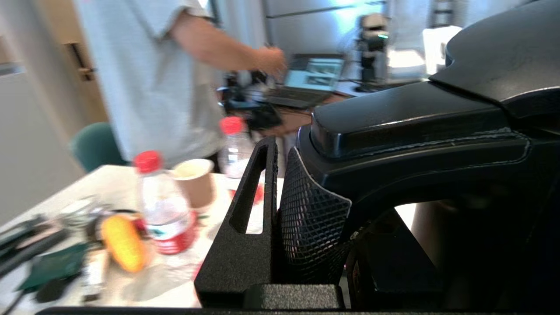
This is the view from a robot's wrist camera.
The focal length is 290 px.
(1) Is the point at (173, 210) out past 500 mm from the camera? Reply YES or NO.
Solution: NO
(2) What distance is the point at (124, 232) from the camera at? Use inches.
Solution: 19.9
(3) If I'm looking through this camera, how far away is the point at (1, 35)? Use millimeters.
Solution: 1585
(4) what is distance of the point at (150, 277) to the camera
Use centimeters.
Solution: 46.1
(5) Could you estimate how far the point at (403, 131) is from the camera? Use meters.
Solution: 0.067
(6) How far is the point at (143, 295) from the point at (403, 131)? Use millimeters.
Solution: 484
